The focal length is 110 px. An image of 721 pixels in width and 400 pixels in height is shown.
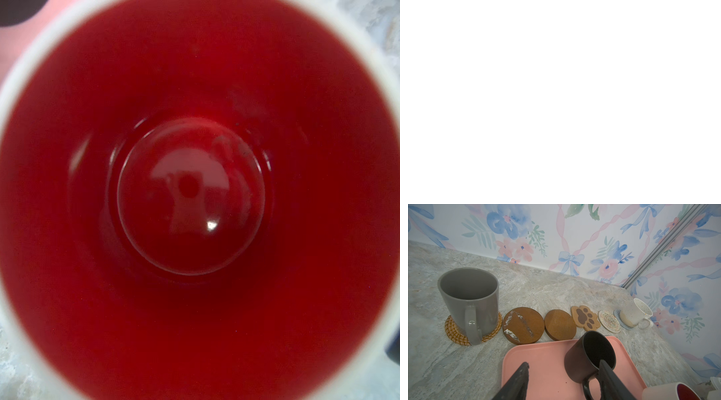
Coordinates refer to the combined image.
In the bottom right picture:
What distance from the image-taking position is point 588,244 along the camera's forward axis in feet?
1.776

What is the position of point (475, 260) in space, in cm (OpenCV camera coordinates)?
(-31.2, -14.8, 39.3)

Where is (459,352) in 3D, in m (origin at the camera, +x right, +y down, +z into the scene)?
(-0.204, 0.089, 0.217)

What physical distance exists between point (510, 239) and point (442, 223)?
0.199 m

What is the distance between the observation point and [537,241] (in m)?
0.467

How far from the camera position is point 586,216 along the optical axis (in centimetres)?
45.4

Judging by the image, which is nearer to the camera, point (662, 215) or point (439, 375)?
point (439, 375)

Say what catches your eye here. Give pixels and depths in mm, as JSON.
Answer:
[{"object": "black mug", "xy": [575, 356], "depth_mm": 234}]

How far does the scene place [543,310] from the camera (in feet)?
1.204

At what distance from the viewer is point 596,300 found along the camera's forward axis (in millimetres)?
540

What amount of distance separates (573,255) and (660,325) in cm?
63.4

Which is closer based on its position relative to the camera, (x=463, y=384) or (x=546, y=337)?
(x=463, y=384)

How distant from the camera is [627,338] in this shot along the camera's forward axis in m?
0.447

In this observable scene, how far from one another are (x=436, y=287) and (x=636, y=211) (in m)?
0.771

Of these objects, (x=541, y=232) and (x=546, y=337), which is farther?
(x=541, y=232)

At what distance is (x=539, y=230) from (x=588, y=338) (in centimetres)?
42.6

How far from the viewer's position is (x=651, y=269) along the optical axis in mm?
700

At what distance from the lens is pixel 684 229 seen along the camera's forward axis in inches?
22.47
